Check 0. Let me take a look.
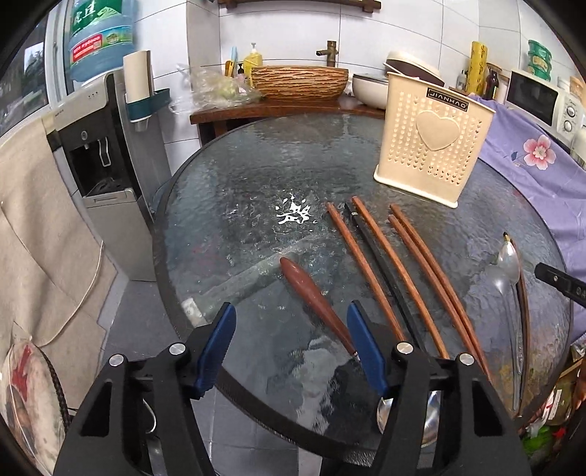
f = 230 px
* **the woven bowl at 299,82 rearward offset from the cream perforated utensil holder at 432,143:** 39.5 centimeters.
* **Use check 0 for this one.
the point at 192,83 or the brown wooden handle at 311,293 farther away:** The point at 192,83.
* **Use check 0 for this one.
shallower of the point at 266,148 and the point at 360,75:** The point at 266,148.
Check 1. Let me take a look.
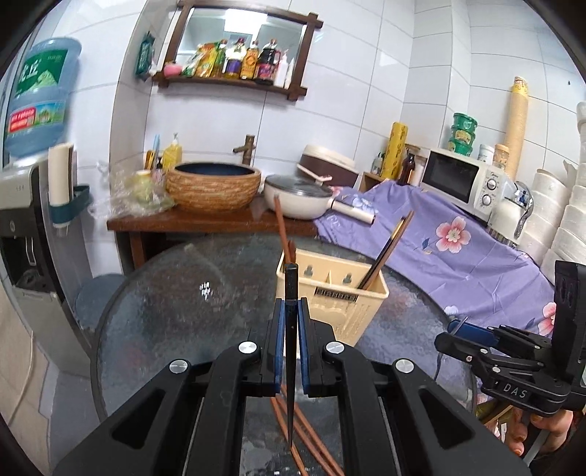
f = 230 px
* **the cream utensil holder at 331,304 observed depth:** 27.1 centimeters.
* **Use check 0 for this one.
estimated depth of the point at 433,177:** 24.9 centimeters.
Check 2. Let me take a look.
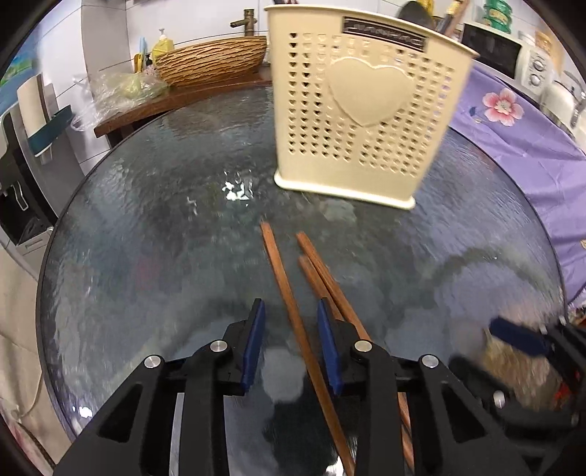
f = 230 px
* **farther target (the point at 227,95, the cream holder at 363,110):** The point at 227,95.
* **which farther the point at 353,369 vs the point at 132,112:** The point at 132,112.
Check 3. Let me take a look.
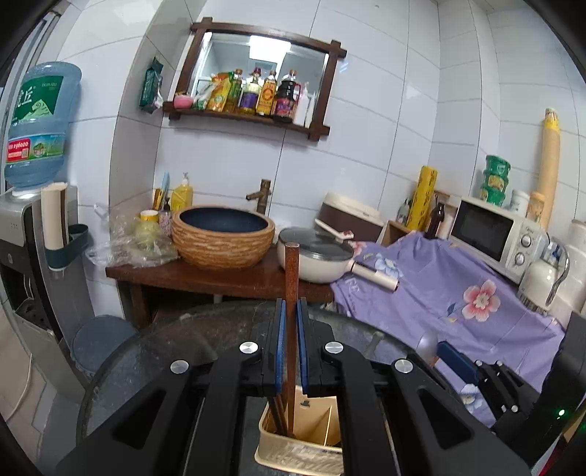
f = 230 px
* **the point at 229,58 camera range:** 75.7 centimeters.
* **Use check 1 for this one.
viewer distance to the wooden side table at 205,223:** 71.2 centimeters.
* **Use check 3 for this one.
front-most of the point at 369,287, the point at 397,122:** The point at 369,287.
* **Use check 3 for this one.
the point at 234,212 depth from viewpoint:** 95.3 centimeters.
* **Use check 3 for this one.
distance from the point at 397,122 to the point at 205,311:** 128.7 centimeters.
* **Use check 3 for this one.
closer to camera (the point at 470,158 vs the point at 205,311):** The point at 205,311.
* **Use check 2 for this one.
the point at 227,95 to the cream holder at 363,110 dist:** 43.7 centimeters.
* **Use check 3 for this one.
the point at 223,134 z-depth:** 90.4 centimeters.
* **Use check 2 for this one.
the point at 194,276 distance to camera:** 14.5 centimeters.
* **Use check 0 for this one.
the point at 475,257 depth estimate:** 19.8 centimeters.
